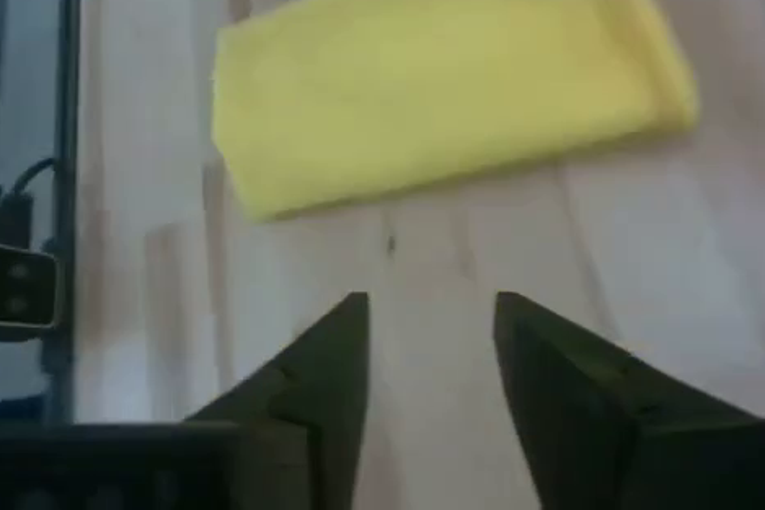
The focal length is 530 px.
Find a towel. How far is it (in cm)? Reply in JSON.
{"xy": [447, 70], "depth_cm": 24.0}
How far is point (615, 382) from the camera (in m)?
0.07
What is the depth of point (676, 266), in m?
0.20
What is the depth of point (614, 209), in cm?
21.1
